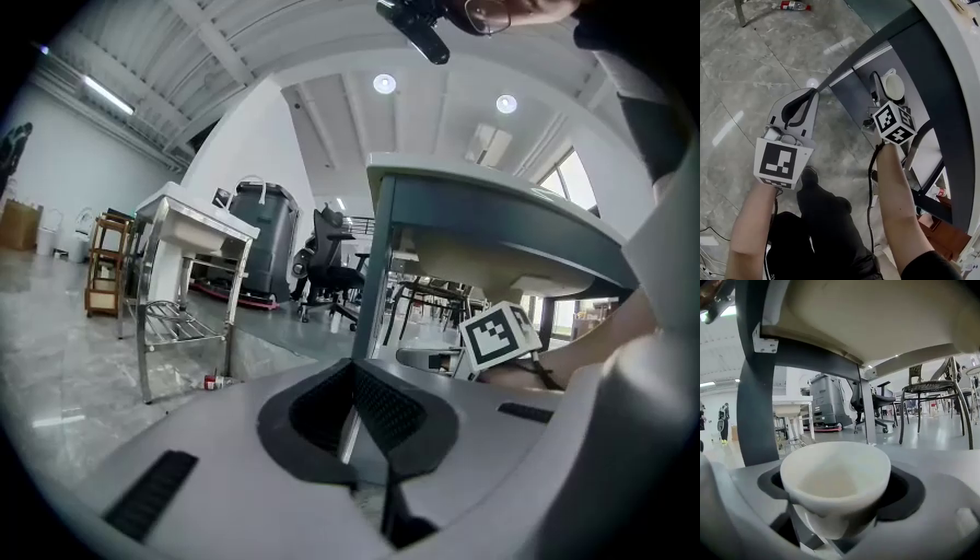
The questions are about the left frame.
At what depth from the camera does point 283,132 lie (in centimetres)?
241.9

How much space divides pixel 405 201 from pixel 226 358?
97.6 centimetres

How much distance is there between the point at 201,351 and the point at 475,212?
1240 millimetres

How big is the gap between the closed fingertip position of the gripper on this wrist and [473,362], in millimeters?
151

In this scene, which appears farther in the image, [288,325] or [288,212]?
[288,212]

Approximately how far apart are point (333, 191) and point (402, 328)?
27.957 feet

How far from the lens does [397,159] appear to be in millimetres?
198

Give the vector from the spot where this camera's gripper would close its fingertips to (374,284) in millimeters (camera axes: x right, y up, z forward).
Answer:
(22, 47, 84)

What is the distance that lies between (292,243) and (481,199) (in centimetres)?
159.8

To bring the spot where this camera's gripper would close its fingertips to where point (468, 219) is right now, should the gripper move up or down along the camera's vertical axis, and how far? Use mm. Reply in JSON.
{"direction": "up", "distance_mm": 130}

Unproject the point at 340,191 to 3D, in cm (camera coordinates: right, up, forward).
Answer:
(-41.5, 450.6, 781.8)

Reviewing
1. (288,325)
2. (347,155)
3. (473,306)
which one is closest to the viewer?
(288,325)

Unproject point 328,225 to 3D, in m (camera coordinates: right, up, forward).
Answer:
(-0.207, 0.551, 1.645)

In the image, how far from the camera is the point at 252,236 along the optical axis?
741mm

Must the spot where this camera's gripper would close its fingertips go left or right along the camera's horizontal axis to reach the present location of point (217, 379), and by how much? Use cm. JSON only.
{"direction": "left", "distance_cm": 60.6}

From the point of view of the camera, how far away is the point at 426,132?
165.86 inches

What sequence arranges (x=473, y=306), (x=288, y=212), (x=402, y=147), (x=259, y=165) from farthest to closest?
(x=402, y=147), (x=259, y=165), (x=473, y=306), (x=288, y=212)

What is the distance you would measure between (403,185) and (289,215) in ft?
4.545

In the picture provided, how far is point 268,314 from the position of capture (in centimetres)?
111.6

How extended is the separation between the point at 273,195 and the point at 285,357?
1242mm

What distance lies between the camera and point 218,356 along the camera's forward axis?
0.684m

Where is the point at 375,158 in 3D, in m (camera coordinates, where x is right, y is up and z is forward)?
(0.038, 0.175, 0.206)

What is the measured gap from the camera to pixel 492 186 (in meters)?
0.170

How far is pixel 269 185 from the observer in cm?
117.8

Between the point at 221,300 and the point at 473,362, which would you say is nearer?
the point at 473,362

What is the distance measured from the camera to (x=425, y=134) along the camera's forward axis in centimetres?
431.3

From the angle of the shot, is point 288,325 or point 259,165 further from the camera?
point 259,165
